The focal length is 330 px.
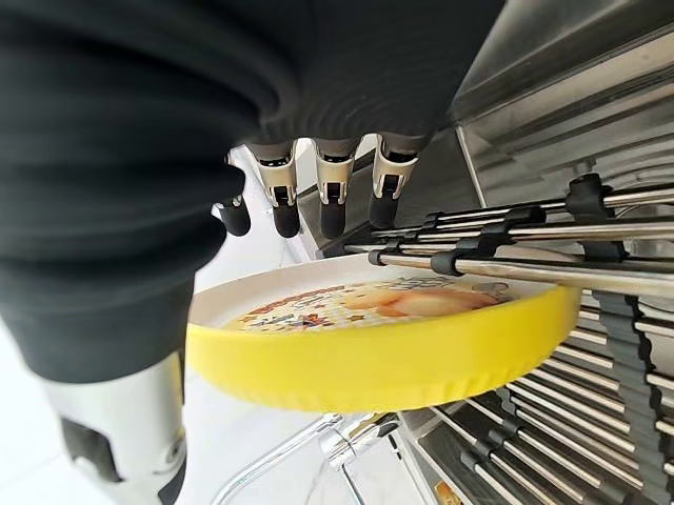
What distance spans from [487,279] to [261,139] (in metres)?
0.138

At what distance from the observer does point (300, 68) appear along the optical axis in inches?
2.38

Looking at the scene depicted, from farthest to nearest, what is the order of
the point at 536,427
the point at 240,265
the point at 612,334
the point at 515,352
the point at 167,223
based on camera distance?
the point at 240,265 → the point at 536,427 → the point at 612,334 → the point at 515,352 → the point at 167,223

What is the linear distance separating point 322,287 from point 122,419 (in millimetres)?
210

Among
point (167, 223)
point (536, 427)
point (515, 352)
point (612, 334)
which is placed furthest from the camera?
point (536, 427)

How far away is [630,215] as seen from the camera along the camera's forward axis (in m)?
0.123

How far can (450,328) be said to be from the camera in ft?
0.380

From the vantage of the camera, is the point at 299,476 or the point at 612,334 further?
the point at 299,476

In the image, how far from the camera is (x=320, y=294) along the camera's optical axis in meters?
0.248

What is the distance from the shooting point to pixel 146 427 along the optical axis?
0.065m

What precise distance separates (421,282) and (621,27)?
0.570 feet

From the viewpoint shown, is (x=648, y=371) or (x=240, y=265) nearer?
(x=648, y=371)

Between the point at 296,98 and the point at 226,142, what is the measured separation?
20mm

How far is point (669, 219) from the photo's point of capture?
99 mm

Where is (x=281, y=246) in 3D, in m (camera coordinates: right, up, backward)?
(-0.064, 0.037, -0.532)

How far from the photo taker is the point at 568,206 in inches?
5.37

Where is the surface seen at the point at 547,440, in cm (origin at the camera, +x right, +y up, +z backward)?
(19.3, -14.7, -28.6)

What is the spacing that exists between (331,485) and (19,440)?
0.489 metres

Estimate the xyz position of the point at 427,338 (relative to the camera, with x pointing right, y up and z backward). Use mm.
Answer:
(37, -24, -117)

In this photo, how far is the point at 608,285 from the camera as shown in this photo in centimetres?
11.1

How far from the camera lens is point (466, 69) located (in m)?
0.077

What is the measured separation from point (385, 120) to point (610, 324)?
14.9cm

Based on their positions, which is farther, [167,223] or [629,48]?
[629,48]
